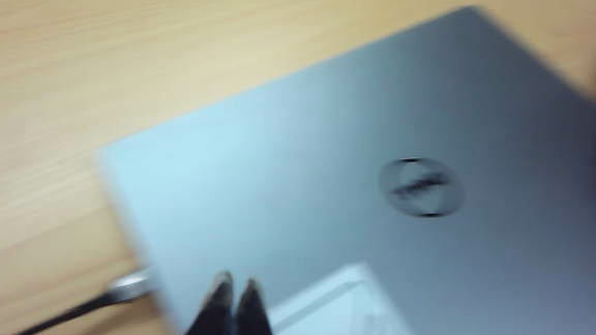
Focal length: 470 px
The silver laptop: left or right of the hand? Tell me briefly.
The silver laptop is positioned to the gripper's right.
